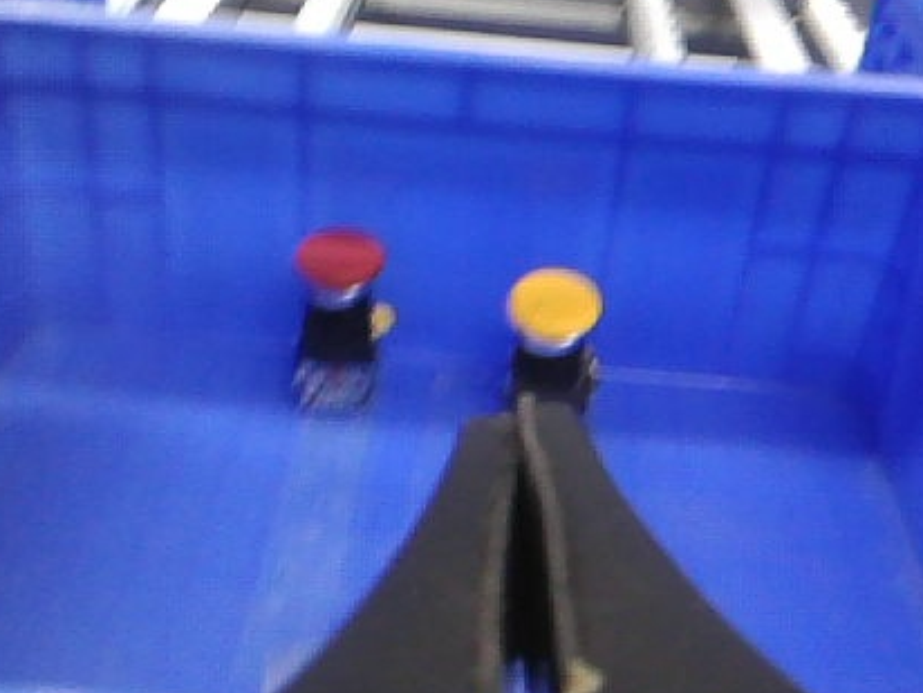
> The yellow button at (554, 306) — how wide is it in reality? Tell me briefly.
0.037 metres or so.
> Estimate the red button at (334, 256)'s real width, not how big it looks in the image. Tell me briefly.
0.036 metres
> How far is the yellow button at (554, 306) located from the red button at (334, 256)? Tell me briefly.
Around 0.095 metres, point to point.
